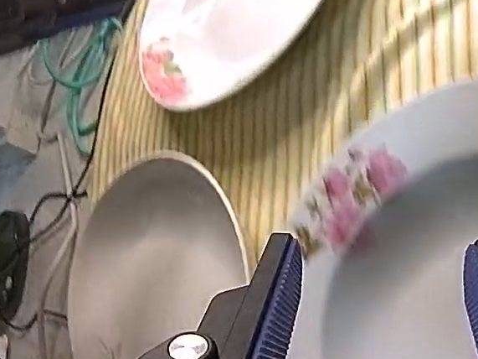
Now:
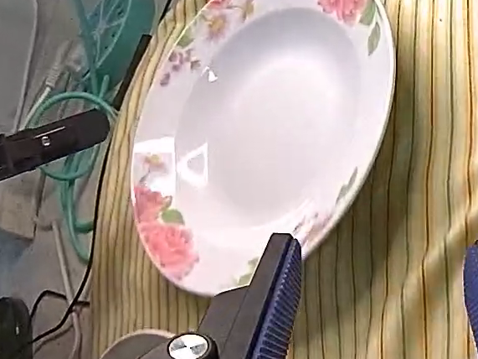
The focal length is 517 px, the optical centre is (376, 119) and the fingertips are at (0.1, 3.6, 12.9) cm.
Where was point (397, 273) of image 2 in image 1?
[345, 78]
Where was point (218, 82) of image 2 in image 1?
out of view
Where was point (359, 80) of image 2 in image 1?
out of view
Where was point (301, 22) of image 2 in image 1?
out of view
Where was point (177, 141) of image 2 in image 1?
[179, 17]
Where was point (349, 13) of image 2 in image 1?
out of view
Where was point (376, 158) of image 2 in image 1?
out of view
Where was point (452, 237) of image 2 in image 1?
[387, 43]
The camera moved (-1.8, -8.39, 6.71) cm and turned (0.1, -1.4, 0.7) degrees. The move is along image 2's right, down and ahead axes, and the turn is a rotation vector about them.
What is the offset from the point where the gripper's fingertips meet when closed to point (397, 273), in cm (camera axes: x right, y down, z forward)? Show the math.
Same point in image 1: (345, 78)
Lens distortion: small
Corrected for the turn = (345, 78) rotated by (-0.1, 1.4, -0.7) degrees = (357, 79)
Shift in y = 79 - 273 = -194 px
Pixels from centre = 79 - 119 = -40 px
Depth = (focal length * move down - pixels from centre * move ahead) / shift = (517 * (-8.39) - (-40) * 6.71) / (-194) = (-4337.63 - (-268.4)) / (-194) = -4069.23 / (-194) = 21.0 cm
Right of the camera ≈ 0.9 cm
Down from the camera ≈ 6.5 cm
Offset = (right, down, depth) - fingertips = (0.9, 6.5, 21.0) - (0.1, 3.6, 12.9) = (0.8, 2.9, 8.1) cm
Between the fingers? no
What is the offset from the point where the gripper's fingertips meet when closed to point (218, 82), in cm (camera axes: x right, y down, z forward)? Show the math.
Same point in image 1: out of view, so can't triangulate
Estimated depth ≈ 29.7 cm
Right of the camera ≈ -9.4 cm
Down from the camera ≈ -2.2 cm
Offset = (right, down, depth) - fingertips = (-9.4, -2.2, 29.7) - (0.1, 3.6, 12.9) = (-9.5, -5.8, 16.8) cm
Between the fingers? no
